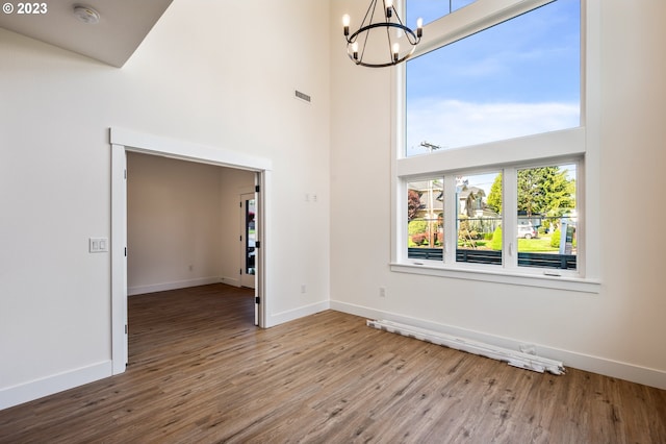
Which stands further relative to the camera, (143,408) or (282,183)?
(282,183)

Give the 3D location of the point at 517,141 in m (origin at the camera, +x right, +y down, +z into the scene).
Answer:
(2.14, -0.94, 3.56)

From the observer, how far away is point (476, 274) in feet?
12.5

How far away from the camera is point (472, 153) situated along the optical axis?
390 cm

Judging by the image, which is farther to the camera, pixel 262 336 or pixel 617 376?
pixel 262 336

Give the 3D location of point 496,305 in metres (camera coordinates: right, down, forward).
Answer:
(1.95, 1.00, 3.65)

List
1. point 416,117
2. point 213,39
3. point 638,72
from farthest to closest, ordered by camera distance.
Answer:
point 416,117 → point 213,39 → point 638,72

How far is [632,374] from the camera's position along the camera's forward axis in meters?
2.88

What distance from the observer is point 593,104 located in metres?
3.10

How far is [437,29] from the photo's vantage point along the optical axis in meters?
4.22

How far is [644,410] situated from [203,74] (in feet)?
17.7

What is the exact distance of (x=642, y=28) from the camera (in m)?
2.90

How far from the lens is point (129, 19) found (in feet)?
7.47

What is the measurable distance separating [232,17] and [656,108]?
476cm

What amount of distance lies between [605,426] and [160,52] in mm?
5253

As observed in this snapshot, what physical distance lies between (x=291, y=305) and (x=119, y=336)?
228 centimetres

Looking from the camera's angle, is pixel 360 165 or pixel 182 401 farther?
pixel 360 165

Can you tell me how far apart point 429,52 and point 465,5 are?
67 cm

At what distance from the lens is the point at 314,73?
16.9 ft

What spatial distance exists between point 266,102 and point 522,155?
341 cm

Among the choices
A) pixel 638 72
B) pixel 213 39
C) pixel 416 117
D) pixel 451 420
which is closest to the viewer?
pixel 451 420

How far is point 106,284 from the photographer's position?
2963 mm

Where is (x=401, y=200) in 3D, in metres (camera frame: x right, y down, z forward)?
(1.03, -0.32, 4.64)
